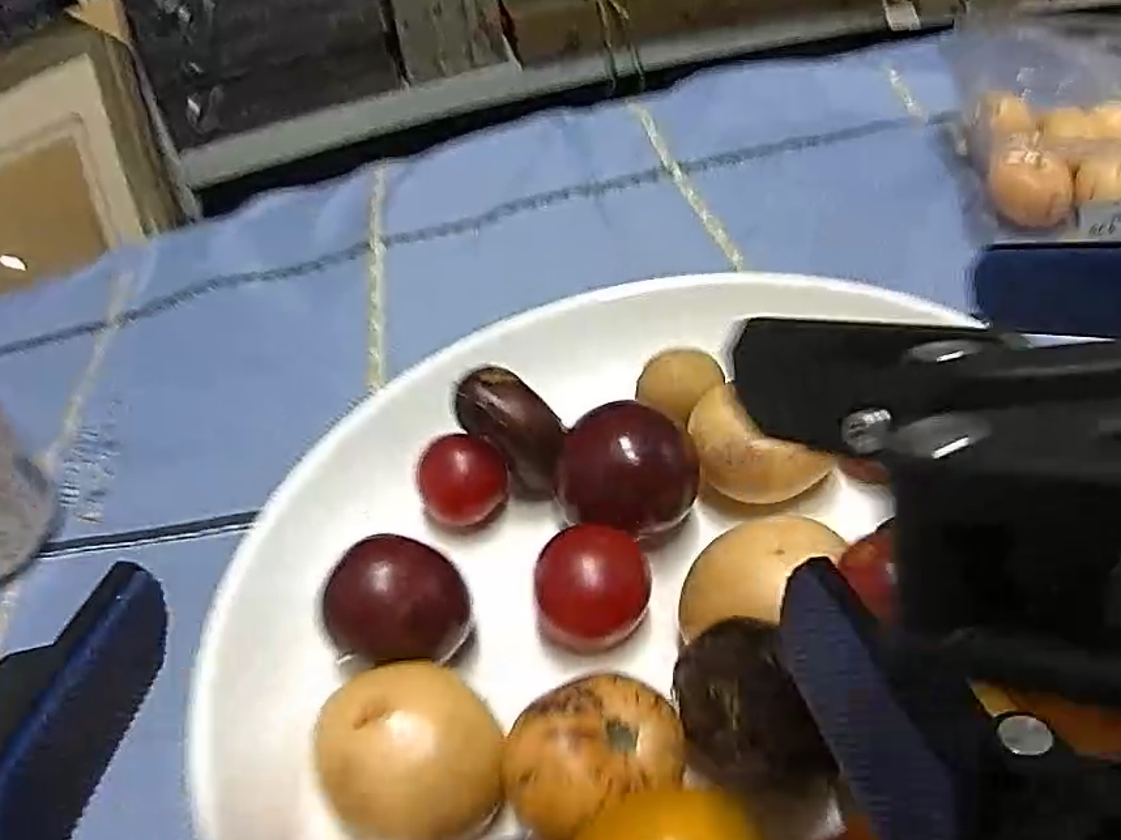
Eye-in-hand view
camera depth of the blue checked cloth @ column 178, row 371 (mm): 364
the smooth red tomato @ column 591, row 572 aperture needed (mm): 29
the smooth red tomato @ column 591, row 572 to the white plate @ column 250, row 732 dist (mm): 94
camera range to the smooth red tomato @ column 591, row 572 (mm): 191
